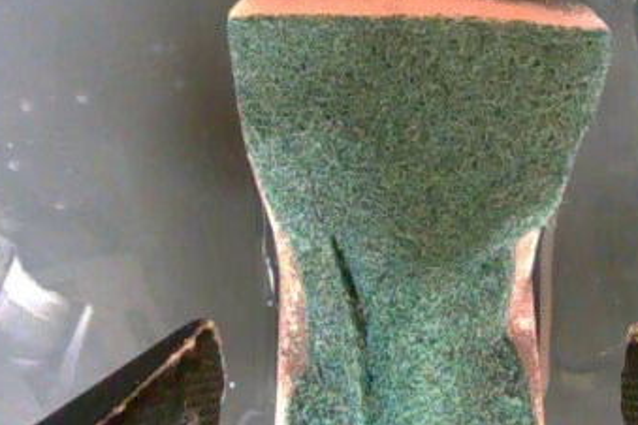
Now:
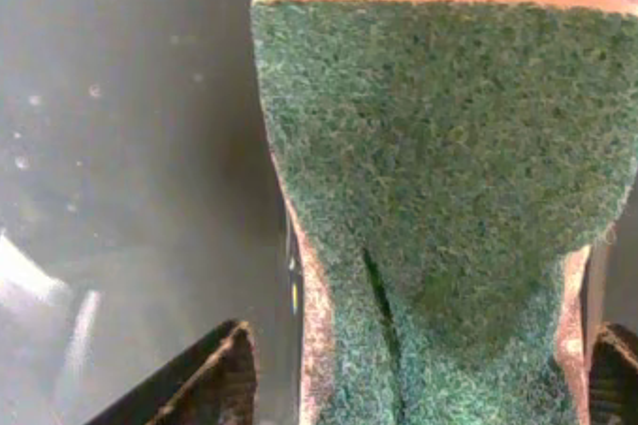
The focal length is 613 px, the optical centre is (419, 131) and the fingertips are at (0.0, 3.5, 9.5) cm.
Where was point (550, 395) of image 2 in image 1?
[504, 368]
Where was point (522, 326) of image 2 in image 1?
[474, 303]
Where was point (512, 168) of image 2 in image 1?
[460, 162]
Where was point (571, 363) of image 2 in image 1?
[523, 339]
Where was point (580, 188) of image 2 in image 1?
[522, 179]
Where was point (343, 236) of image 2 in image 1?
[313, 225]
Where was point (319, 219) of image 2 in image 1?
[290, 210]
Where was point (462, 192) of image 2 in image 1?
[416, 184]
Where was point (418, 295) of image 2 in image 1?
[381, 277]
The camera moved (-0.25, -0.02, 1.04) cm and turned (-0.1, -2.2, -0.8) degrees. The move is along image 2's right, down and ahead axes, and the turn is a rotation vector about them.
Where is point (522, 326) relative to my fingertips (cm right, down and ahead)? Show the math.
Match in image 1: (474, 303)
Lens distortion: small
Corrected for the turn = (474, 303) rotated by (0.1, 2.2, 0.8) degrees = (495, 303)
Parallax in x = 495 - 522 = -27 px
Pixels from centre = 495 - 419 = 76 px
Depth = (focal length * move right - pixels from centre * move ahead) / parallax = (613 * (-0.25) - 76 * 1.04) / (-27) = (-153.25 - 79.04) / (-27) = -232.29 / (-27) = 8.6 cm
Right of the camera = (x - centre x) * depth / focal length = (522 - 419) * 8.6 / 613 = 1.4 cm
Down from the camera = (y - centre y) * depth / focal length = (326 - 131) * 8.6 / 613 = 2.7 cm
Offset = (right, down, depth) - fingertips = (1.4, 2.7, 8.6) - (0.0, 3.5, 9.5) = (1.4, -0.8, -0.9) cm
Would closing now pinch that exact spot? maybe
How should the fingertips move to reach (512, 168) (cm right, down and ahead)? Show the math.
Match in image 1: (460, 162)
Lens distortion: small
Corrected for the turn = (460, 162) rotated by (0.1, 2.2, 0.8) degrees = (483, 162)
Parallax in x = 483 - 512 = -29 px
Pixels from centre = 483 - 419 = 64 px
Depth = (focal length * move right - pixels from centre * move ahead) / parallax = (613 * (-0.25) - 64 * 1.04) / (-29) = (-153.25 - 66.56) / (-29) = -219.81 / (-29) = 7.6 cm
Right of the camera = (x - centre x) * depth / focal length = (512 - 419) * 7.6 / 613 = 1.2 cm
Down from the camera = (y - centre y) * depth / focal length = (168 - 131) * 7.6 / 613 = 0.5 cm
Offset = (right, down, depth) - fingertips = (1.2, 0.5, 7.6) - (0.0, 3.5, 9.5) = (1.2, -3.0, -1.9) cm
Would closing now pinch that exact spot? no
